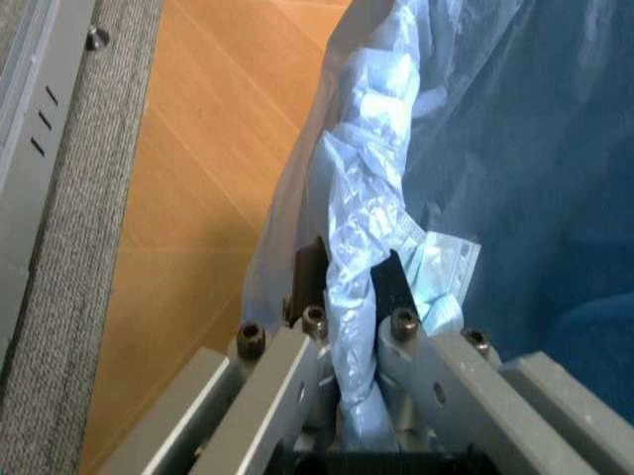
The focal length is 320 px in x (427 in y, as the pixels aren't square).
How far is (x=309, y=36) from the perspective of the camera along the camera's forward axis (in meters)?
0.58

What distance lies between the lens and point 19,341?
1.188ft

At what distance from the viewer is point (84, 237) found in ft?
1.35

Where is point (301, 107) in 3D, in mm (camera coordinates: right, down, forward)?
(-21, -163, 525)

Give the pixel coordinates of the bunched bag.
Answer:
[352, 246]

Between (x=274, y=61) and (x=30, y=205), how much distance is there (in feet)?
1.25

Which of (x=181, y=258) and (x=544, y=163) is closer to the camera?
(x=544, y=163)

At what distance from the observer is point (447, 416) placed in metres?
0.07

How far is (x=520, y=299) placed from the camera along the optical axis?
229mm

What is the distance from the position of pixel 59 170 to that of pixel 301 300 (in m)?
0.49

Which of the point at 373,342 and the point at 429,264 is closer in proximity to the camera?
the point at 373,342

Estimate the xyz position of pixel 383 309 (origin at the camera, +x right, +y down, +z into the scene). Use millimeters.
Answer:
(21, 16, 97)

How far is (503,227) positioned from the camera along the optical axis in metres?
0.23

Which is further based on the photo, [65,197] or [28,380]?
[65,197]

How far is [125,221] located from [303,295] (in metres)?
0.41

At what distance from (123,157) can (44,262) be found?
0.14m

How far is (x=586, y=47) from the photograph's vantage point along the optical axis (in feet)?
0.53

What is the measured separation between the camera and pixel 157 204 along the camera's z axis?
1.438 ft
